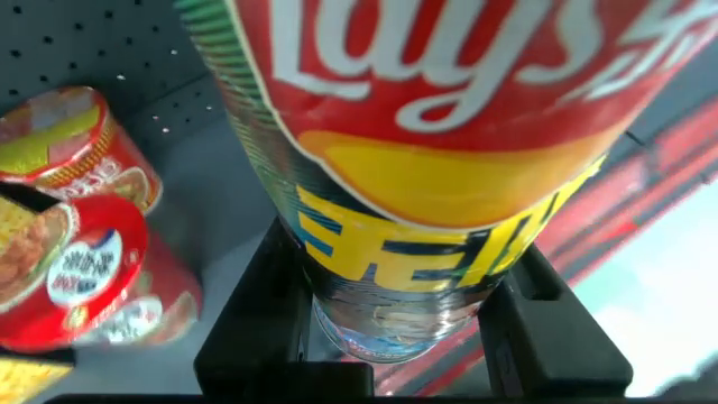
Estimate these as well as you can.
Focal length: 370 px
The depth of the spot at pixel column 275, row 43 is 1.5 inches.
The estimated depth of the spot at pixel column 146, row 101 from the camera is 12.9 inches.
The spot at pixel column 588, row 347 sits 2.7 inches from the camera.
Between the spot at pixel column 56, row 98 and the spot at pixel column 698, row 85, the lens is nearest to the spot at pixel column 56, row 98.
